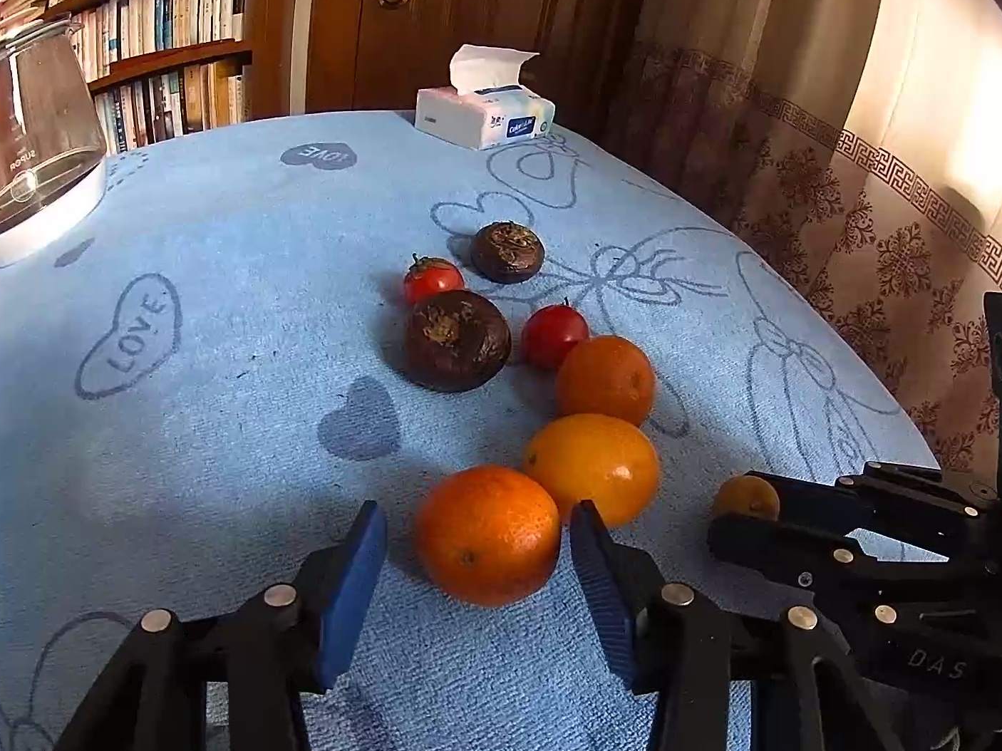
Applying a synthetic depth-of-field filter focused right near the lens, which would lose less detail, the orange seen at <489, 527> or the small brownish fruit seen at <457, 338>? the orange
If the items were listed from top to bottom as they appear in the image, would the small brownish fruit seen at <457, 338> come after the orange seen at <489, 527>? no
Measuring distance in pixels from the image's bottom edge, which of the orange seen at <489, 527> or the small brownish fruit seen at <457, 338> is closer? the orange
